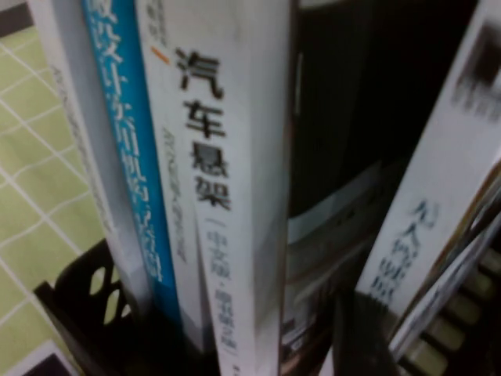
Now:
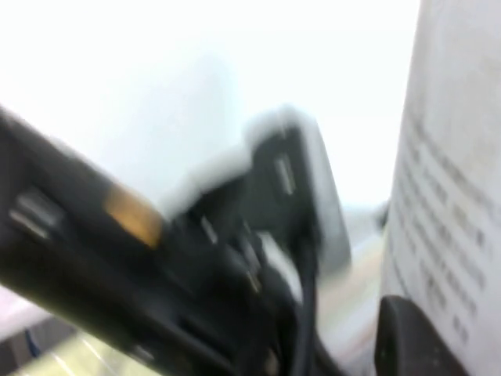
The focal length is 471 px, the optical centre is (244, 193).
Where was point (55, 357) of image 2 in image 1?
out of view
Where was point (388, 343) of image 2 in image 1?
on the gripper
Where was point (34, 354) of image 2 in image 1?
out of view
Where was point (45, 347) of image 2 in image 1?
out of view
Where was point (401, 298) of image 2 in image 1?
on the gripper
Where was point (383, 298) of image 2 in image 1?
on the gripper
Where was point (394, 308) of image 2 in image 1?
on the gripper
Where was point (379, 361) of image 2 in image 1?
on the gripper
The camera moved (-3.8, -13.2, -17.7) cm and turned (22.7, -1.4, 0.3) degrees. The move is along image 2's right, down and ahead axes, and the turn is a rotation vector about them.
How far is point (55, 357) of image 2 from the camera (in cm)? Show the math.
Same point in image 1: out of view, so can't triangulate
Depth: about 60.8 cm
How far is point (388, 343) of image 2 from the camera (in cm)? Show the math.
Same point in image 1: it moves with the camera, so can't triangulate
Depth: about 10.1 cm
